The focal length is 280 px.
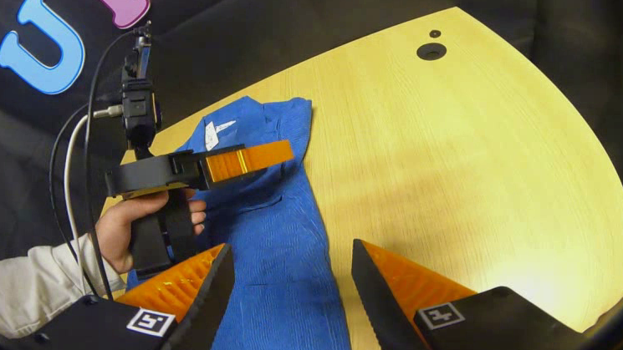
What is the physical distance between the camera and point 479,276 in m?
0.21

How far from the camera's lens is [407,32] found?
1.507 ft

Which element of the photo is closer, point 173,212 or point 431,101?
point 173,212

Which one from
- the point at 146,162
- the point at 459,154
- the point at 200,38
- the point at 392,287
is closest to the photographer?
the point at 392,287

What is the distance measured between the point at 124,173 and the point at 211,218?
239 mm

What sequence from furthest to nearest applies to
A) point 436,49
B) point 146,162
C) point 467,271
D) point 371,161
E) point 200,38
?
point 200,38 > point 436,49 > point 371,161 > point 467,271 > point 146,162

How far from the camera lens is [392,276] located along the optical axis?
111 mm

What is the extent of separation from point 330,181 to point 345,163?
1.38 inches

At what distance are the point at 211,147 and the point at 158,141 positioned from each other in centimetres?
29.9

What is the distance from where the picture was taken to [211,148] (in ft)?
1.74

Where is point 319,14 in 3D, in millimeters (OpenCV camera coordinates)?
(22, -360, 445)

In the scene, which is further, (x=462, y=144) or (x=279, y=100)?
(x=279, y=100)

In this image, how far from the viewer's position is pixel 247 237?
1.157 feet

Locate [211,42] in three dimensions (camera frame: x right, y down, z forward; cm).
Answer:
(-21.2, -31.8, 47.5)

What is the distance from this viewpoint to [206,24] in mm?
431

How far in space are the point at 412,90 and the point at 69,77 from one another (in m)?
0.83

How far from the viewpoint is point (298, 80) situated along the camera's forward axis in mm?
528

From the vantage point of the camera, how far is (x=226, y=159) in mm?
231

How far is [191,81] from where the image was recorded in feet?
1.87

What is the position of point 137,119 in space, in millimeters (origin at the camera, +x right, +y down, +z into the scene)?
(-149, -50, 190)

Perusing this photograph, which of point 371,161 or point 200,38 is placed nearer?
point 371,161

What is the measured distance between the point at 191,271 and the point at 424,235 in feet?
0.75

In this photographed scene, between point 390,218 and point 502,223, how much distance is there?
128 mm
